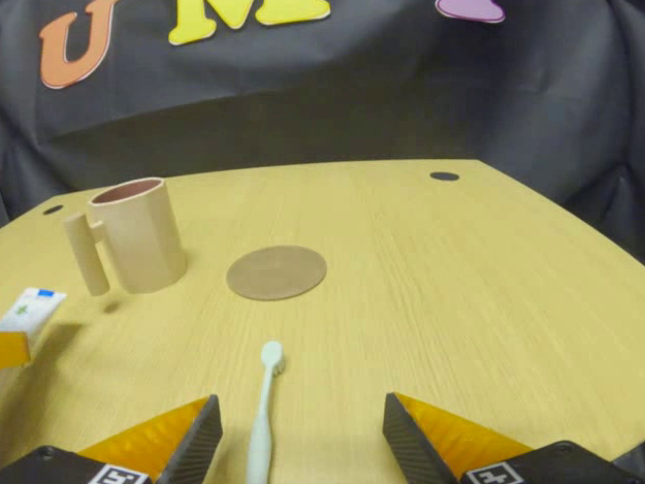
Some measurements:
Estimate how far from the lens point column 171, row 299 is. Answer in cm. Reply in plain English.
Roughly 26.0 centimeters.
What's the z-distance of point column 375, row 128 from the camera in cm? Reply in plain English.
60.1 centimeters, roughly.
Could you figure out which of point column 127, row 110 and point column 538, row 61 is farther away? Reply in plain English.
That's point column 127, row 110.
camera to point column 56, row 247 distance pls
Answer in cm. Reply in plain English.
Maybe 38.5 centimeters.
